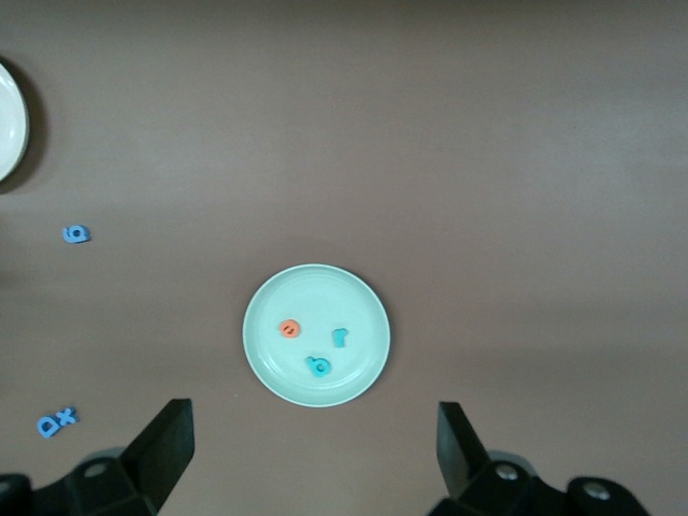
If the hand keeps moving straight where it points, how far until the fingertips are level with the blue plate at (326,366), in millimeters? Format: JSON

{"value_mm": 400}

